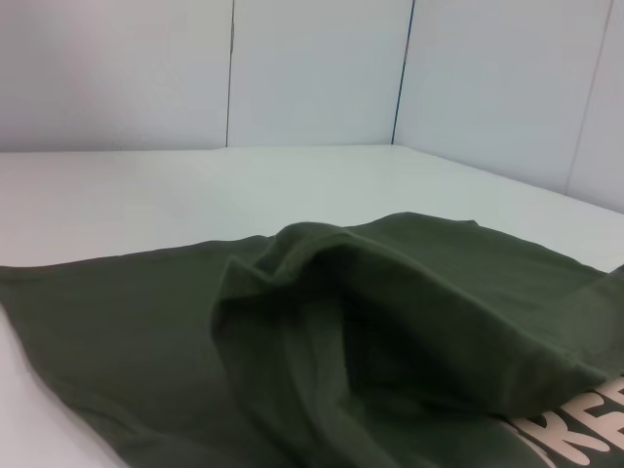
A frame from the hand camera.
Question: Tell me which of the surface at column 73, row 299 and the surface at column 228, row 75 sits nearer to the lens.
Answer: The surface at column 73, row 299

Question: The surface at column 188, row 391 — depth? Measure in centimetres.
Answer: About 34.0 centimetres

Question: The surface at column 359, row 208 — depth? Measure in centimetres.
Answer: About 74.6 centimetres

Question: The surface at column 135, row 363 and the surface at column 67, row 212: which is further from the camera?
Answer: The surface at column 67, row 212

Question: Tell me the distance between the camera and the surface at column 263, row 71. Measure in centimetres.
Answer: About 101.0 centimetres

Question: How far is the surface at column 228, row 75 to the surface at column 263, row 71? Measure in centimetres.
Answer: About 6.7 centimetres

